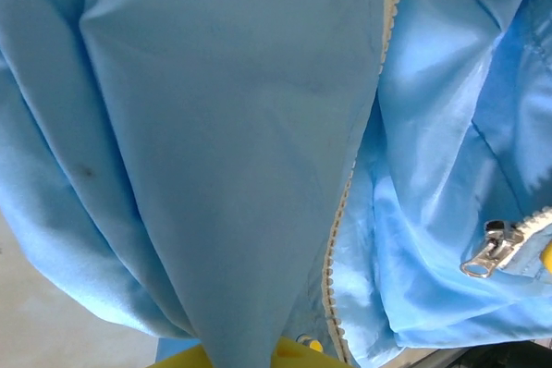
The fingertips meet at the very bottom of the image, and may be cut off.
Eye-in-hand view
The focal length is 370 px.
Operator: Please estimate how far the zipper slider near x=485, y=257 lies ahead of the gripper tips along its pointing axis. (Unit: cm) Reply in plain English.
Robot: The remaining forward travel before the fingers are even with the zipper slider near x=485, y=257 is 4.5 cm.
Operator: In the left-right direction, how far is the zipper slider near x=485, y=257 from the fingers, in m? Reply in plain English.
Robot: To line the gripper up with the zipper slider near x=485, y=257, it needs to move 0.086 m to the right.
